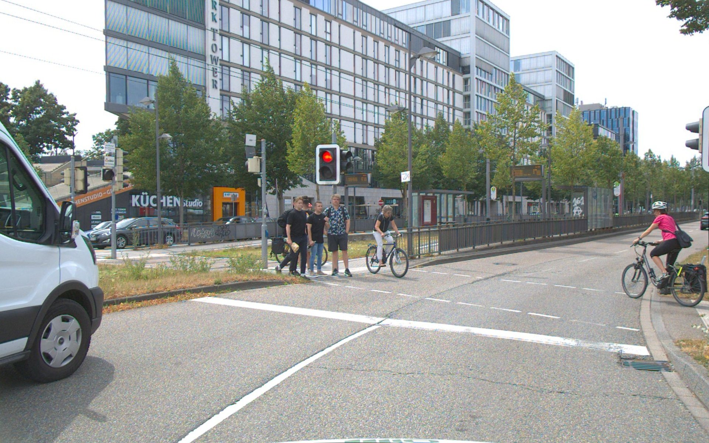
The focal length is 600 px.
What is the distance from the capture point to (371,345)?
22.5 ft

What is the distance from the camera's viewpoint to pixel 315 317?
28.3ft

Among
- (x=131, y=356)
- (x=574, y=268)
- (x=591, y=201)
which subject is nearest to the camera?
(x=131, y=356)

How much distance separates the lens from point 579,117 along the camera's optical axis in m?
35.1

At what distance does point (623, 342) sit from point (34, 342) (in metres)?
6.42

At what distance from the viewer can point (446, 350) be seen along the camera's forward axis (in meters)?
6.74

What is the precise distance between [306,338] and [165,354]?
1661mm

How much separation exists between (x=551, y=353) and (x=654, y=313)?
397 centimetres

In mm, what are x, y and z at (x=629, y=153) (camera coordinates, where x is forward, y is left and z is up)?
(52254, -23623, 5371)

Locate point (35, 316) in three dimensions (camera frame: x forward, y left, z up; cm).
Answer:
(491, 267, -77)

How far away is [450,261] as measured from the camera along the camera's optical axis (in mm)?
18882

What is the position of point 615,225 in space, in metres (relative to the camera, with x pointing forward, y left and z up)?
(43.15, -18.42, -0.50)

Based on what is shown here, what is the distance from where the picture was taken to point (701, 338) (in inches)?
287

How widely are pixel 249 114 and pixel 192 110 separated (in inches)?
280

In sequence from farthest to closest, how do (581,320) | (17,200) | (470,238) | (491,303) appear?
(470,238) → (491,303) → (581,320) → (17,200)

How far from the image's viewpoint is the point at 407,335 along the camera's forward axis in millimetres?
7518

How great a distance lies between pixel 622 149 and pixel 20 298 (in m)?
50.0

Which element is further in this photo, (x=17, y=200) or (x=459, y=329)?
(x=459, y=329)

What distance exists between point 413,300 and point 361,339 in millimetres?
3592

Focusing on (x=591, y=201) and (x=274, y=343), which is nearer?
(x=274, y=343)

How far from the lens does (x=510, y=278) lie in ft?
48.0

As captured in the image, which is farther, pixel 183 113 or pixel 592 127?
pixel 183 113

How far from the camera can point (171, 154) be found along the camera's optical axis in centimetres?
4042
